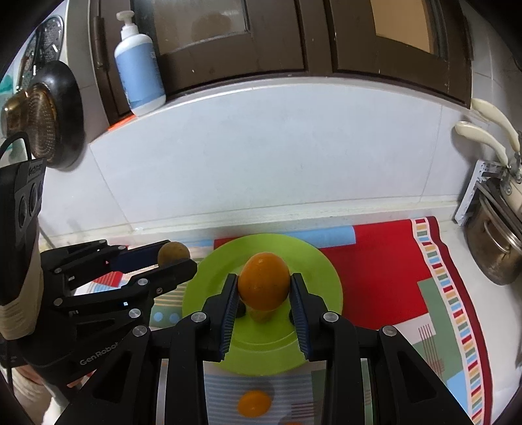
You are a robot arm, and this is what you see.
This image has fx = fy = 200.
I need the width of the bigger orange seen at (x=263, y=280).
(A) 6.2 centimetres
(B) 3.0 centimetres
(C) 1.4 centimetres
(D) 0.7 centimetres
(B)
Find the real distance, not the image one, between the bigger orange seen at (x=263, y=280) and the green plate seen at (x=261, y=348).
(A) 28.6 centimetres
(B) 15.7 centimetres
(B)
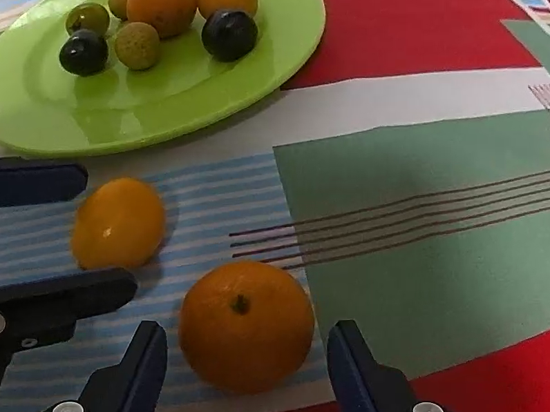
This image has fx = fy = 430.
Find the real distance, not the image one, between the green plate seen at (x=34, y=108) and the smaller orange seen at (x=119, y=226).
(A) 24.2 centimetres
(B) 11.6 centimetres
(B)
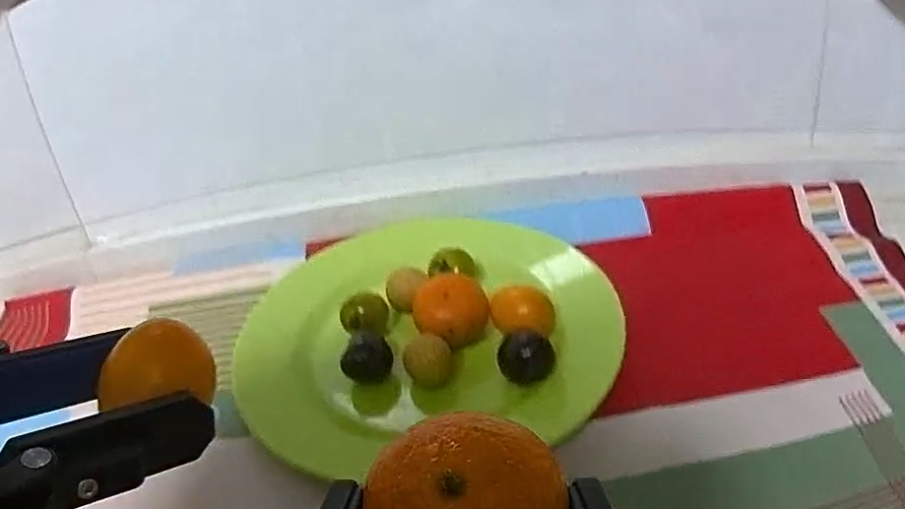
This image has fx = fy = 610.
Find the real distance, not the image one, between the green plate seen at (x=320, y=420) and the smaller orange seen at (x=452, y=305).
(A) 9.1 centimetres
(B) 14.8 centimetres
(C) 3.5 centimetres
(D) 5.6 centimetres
(A)
